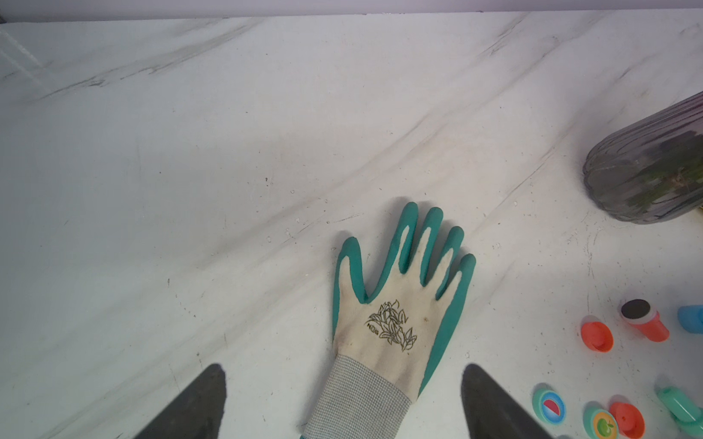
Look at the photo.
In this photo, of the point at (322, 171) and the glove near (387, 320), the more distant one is the point at (322, 171).
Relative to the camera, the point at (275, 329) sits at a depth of 26.2 centimeters.
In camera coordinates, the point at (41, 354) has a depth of 23.8 centimeters.
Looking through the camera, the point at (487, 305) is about 28.9 centimeters away.
